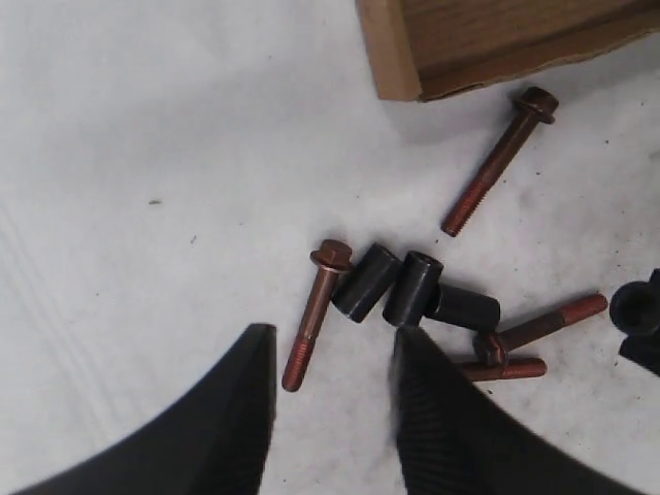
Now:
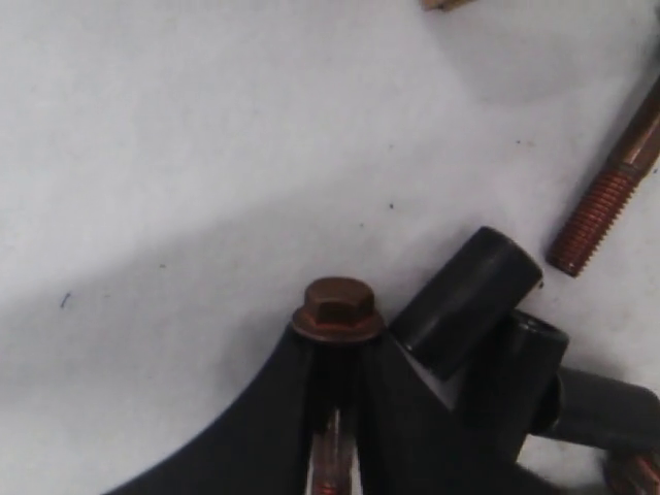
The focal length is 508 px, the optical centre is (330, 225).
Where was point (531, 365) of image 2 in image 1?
[423, 280]
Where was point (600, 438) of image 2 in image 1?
[462, 321]
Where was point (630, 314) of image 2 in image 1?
[490, 258]
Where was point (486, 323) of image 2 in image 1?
[401, 258]
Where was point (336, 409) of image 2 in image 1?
[324, 296]
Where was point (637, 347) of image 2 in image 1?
[494, 277]
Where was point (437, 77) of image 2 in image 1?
[384, 130]
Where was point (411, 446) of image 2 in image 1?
on the gripper
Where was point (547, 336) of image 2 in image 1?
[432, 266]
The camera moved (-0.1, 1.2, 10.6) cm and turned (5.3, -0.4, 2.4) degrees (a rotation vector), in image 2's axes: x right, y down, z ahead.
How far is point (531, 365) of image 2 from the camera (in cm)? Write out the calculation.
In image 1: (423, 280)
Lens distortion: small
Without the rotation = (423, 280) rotated by (-5.3, 0.4, -2.4) degrees = (431, 324)
Shift in x = 431 − 531 = -100 px
Pixels from centre = 431 − 330 = 101 px
Depth = (focal length × move right − pixels from centre × move ahead) ÷ shift = (508 × (-0.1) − 101 × 10.6) ÷ (-100) = (-50.8 − 1070.6) ÷ (-100) = -1121.4 ÷ (-100) = 11.2 cm
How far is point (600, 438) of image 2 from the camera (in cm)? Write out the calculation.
In image 1: (462, 321)
Lens distortion: small
Without the rotation = (462, 321) rotated by (-5.3, 0.4, -2.4) degrees = (474, 365)
Shift in x = 474 − 600 = -126 px
Pixels from centre = 474 − 330 = 144 px
Depth = (focal length × move right − pixels from centre × move ahead) ÷ shift = (508 × (-0.1) − 144 × 10.6) ÷ (-126) = (-50.8 − 1526.4) ÷ (-126) = -1577.2 ÷ (-126) = 12.5 cm
